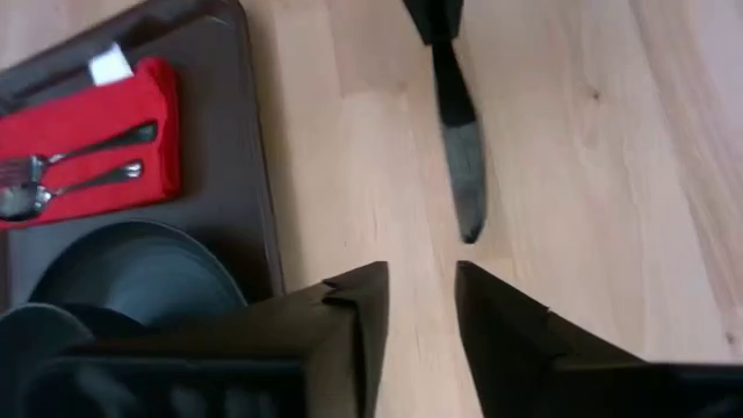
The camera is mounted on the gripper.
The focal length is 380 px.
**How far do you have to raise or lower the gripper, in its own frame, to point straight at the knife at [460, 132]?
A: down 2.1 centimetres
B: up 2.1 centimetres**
B

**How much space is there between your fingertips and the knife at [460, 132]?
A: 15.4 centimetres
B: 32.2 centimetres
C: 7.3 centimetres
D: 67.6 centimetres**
A

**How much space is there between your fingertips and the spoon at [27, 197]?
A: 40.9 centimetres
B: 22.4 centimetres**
A

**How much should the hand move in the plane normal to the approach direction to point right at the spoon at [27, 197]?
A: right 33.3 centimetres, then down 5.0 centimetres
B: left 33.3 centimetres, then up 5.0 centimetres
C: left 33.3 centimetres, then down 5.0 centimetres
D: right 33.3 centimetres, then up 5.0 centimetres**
C

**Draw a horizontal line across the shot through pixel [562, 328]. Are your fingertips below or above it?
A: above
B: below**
A

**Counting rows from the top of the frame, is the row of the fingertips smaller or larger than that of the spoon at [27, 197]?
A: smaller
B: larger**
B

